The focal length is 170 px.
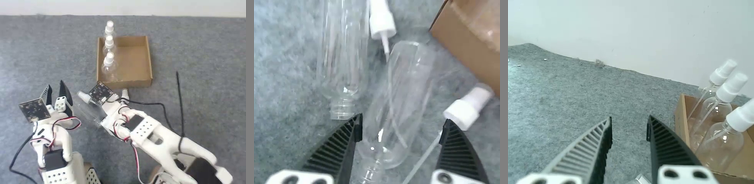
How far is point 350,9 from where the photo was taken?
0.196 m

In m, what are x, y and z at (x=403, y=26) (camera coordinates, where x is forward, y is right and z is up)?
(0.196, 0.026, 0.074)

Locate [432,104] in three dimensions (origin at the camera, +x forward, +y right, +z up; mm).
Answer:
(180, 54, -13)

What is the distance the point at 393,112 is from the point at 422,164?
5.7 centimetres

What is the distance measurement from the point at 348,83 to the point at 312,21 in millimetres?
84

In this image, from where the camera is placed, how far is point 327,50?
0.188 m

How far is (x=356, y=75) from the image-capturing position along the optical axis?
183mm

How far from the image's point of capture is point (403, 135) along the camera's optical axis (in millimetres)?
174

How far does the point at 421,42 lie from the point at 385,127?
0.101m

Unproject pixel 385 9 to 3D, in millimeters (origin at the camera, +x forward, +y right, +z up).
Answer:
(188, 5, 90)

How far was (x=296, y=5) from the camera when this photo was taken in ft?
0.654

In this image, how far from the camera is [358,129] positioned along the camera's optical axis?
0.121 meters

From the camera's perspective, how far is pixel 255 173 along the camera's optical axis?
6.30 inches

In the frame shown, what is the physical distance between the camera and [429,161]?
6.71 inches

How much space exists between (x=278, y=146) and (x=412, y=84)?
146 mm

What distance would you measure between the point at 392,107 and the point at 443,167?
3.85 inches

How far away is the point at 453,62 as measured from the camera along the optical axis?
190mm

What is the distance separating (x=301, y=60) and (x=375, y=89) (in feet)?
0.279
